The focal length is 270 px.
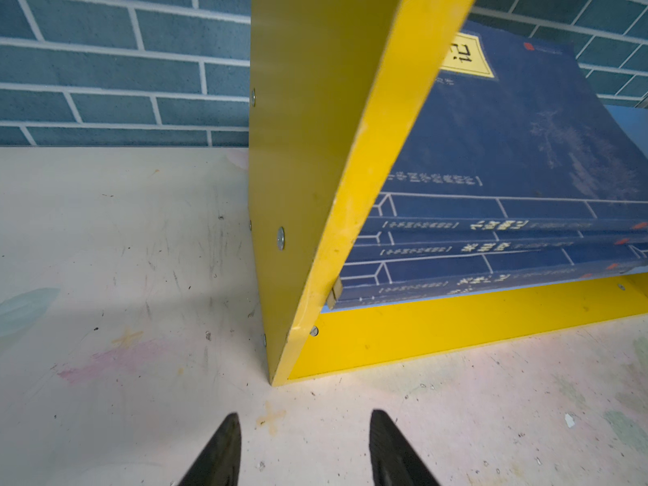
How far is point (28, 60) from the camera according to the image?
0.912 ft

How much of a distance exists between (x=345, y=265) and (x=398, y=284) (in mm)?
23

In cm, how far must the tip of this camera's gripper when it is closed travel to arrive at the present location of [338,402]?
15.4

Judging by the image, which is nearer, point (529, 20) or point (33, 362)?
point (33, 362)

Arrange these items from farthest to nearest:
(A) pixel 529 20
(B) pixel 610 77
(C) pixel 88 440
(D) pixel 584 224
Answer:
(B) pixel 610 77 > (A) pixel 529 20 > (C) pixel 88 440 > (D) pixel 584 224

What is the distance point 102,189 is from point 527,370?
19.68 inches

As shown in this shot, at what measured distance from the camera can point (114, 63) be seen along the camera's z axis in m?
0.304

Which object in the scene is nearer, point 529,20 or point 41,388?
point 41,388

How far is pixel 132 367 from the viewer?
203 millimetres

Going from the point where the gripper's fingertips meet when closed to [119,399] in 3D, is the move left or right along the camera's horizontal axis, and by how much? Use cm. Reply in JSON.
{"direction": "left", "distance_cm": 14.8}

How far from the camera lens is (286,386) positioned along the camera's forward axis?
8.75 inches

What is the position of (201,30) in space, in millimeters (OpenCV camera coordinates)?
(-138, -218, 312)

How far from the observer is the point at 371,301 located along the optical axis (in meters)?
0.118

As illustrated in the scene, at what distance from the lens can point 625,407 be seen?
0.294m

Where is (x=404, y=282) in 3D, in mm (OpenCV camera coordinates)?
(31, 15, 109)

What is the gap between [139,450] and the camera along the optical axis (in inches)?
6.85

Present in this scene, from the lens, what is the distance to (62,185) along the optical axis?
290 mm

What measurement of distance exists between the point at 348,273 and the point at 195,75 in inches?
13.91

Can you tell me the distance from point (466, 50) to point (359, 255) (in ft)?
0.465

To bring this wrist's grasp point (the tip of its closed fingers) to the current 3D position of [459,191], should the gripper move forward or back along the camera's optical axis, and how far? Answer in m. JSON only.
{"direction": "forward", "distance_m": 0.025}

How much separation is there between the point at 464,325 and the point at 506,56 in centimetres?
21.9

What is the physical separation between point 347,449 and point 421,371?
0.325 feet

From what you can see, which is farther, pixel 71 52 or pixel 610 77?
pixel 610 77

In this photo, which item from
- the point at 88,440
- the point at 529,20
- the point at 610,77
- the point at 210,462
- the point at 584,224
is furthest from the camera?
the point at 610,77

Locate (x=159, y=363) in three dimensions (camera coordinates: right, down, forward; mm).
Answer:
(-136, 93, 209)

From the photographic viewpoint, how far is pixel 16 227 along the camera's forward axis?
0.250 m

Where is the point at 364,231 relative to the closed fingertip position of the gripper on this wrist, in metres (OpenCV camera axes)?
(0.022, -0.062, 0.012)
